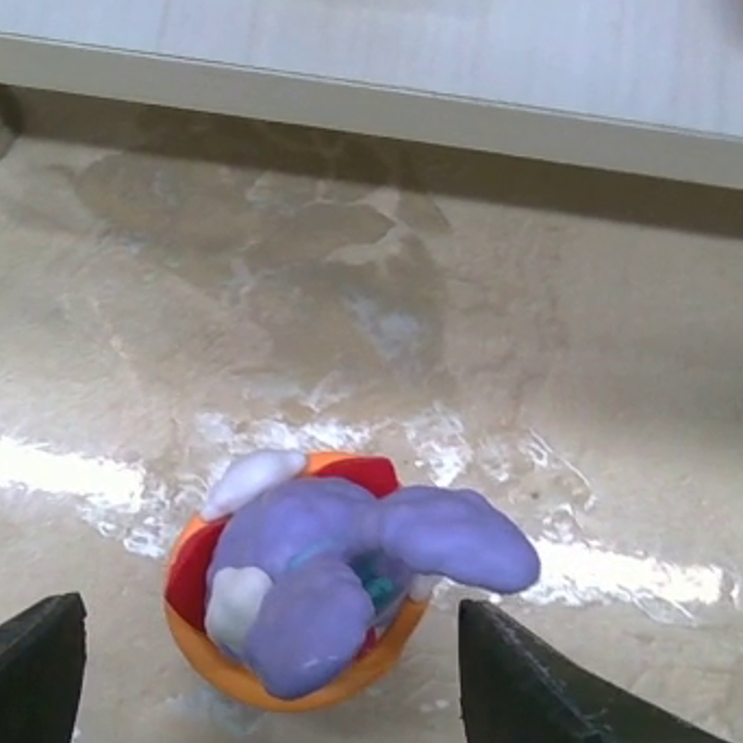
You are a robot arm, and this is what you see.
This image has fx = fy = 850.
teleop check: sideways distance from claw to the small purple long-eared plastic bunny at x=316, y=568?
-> Right: 0.8 cm.
